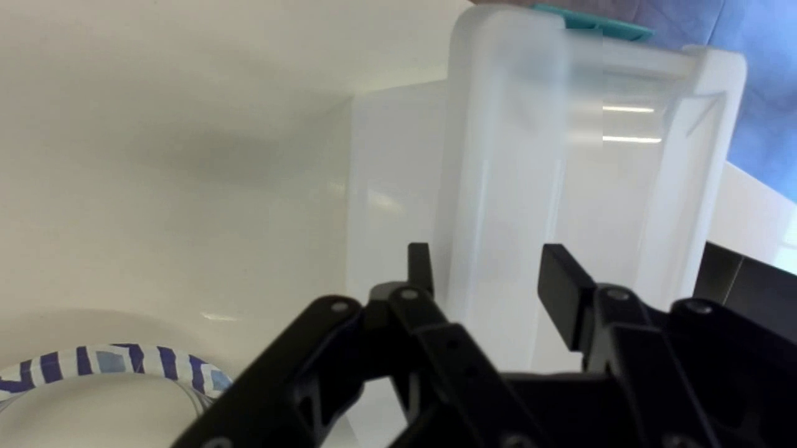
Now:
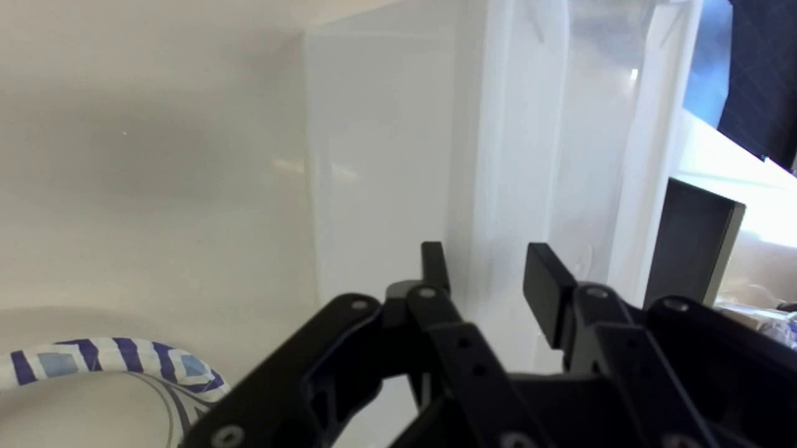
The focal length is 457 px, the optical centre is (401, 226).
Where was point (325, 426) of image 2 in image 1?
on the gripper
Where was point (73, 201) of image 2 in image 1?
[146, 226]
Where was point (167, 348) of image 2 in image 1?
[200, 362]
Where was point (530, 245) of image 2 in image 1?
moved
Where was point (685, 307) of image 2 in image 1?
on the gripper
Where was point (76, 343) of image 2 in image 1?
[126, 347]
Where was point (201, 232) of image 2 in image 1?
[247, 262]
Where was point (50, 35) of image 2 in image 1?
[149, 94]
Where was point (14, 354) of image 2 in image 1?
[79, 349]
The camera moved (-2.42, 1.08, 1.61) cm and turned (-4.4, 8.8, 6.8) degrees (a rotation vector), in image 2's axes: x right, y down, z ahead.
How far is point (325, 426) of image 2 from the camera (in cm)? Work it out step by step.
Match in image 1: it moves with the camera, so can't triangulate
Estimated depth ≈ 9.8 cm
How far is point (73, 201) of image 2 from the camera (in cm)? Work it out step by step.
Match in image 1: (146, 226)
Lens distortion: small
Without the rotation = (146, 226) rotated by (4.4, -8.8, -6.8) degrees = (44, 227)
Disparity in x = 44 - 73 = -29 px
Pixels from centre = 44 - 401 = -357 px
Depth = (focal length × move right - pixels from centre × move ahead) / disparity = (457 × (-2.42) - (-357) × 1.61) / (-29) = (-1105.94 - (-574.77)) / (-29) = -531.17 / (-29) = 18.3 cm
